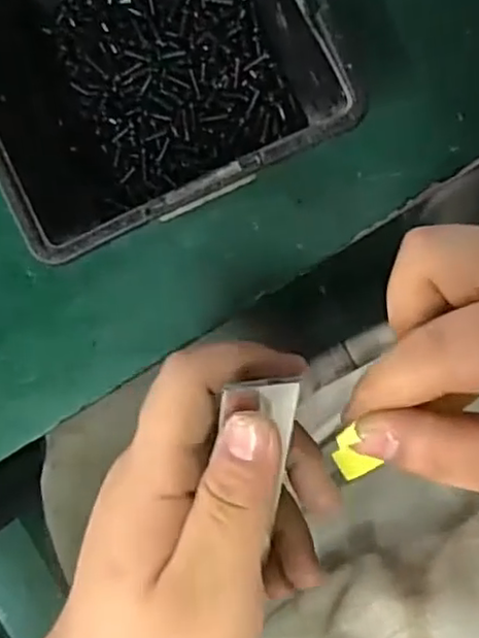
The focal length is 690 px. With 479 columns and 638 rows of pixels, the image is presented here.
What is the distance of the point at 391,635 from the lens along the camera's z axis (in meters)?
0.23

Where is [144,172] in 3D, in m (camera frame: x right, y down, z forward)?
(-0.037, -0.058, 0.274)

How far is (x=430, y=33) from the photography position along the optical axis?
0.28m

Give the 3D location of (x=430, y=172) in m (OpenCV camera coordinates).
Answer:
(0.077, -0.059, 0.273)

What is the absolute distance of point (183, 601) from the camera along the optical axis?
0.642ft

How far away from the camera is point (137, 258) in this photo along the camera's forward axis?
0.28m

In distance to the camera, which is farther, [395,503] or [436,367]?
[395,503]

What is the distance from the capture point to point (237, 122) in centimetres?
26.9

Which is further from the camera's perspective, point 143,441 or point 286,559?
point 286,559

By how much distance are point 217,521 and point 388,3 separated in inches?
8.32

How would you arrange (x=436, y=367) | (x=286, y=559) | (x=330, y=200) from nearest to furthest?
(x=436, y=367) → (x=286, y=559) → (x=330, y=200)

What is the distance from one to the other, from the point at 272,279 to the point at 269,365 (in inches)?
2.74

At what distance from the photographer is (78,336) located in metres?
0.29

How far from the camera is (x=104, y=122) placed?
0.27 meters

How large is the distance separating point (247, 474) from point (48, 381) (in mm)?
125

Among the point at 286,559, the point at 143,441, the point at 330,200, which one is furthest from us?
the point at 330,200

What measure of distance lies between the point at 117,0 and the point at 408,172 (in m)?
0.13

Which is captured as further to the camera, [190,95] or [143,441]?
[190,95]

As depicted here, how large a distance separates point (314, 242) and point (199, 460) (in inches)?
4.39

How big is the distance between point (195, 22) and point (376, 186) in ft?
0.31

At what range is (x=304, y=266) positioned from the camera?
28.3 cm

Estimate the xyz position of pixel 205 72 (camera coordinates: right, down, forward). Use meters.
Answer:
(-0.013, -0.095, 0.267)

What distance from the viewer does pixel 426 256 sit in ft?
0.67
